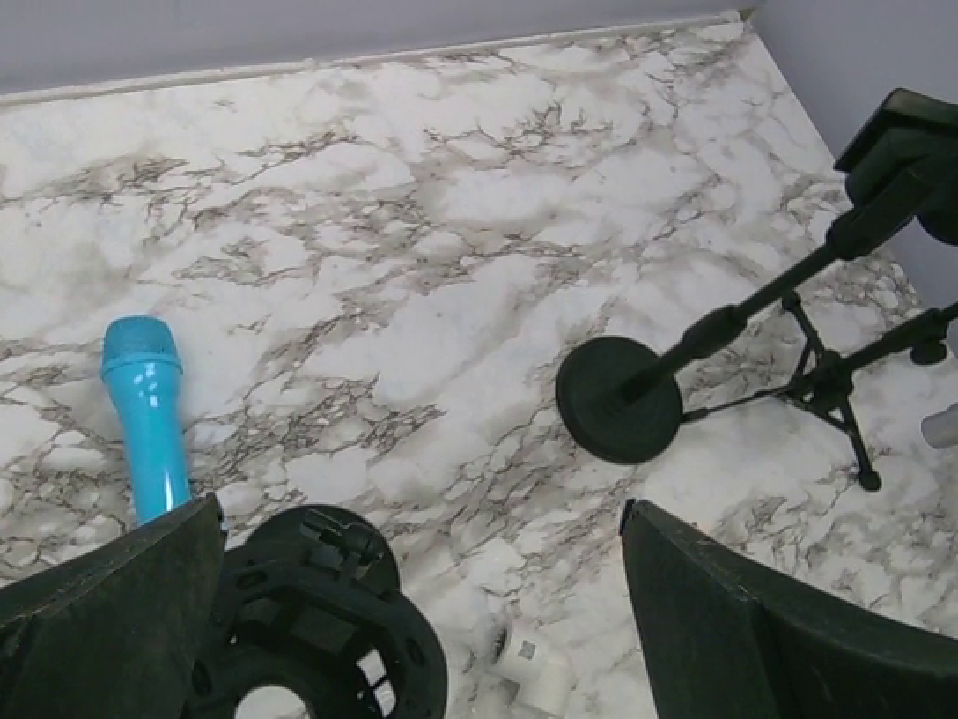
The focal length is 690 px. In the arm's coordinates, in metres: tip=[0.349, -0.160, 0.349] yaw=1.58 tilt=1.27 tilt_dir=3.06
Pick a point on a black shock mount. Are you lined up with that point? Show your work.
Black shock mount: at (314, 670)
Going straight down, the gripper lands at: (345, 596)
Offset right in the image ≈ -0.006 m
Offset up in the image ≈ -0.024 m
Image right, in the arm's axes = (cos(yaw), sin(yaw)) = (cos(1.58), sin(1.58)) = (-0.009, 1.000)
Image up, in the arm's axes = (-sin(yaw), cos(yaw)) = (-1.000, -0.009)
Move = offset right × image right + offset up × image up = -0.006 × (-0.009, 1.000) + (-0.024) × (-1.000, -0.009) = (0.024, -0.006) m
Target = tip + move = (0.349, -0.160) + (0.024, -0.006) = (0.373, -0.166) m
Length of the move = √(0.024² + (-0.006)²) = 0.025 m
Lined up (within 0.02 m)? 0.025 ≥ 0.02, so no
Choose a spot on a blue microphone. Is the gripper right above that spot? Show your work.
Blue microphone: at (147, 415)
Going straight down, the gripper lands at: (345, 596)
Offset right in the image ≈ -0.105 m
Offset up in the image ≈ 0.130 m
Image right, in the arm's axes = (cos(yaw), sin(yaw)) = (cos(1.58), sin(1.58)) = (-0.009, 1.000)
Image up, in the arm's axes = (-sin(yaw), cos(yaw)) = (-1.000, -0.009)
Move = offset right × image right + offset up × image up = -0.105 × (-0.009, 1.000) + 0.130 × (-1.000, -0.009) = (-0.129, -0.106) m
Target = tip + move = (0.349, -0.160) + (-0.129, -0.106) = (0.220, -0.266) m
Length of the move = √((-0.129)² + (-0.106)²) = 0.167 m
Lined up (within 0.02 m)? 0.167 ≥ 0.02, so no
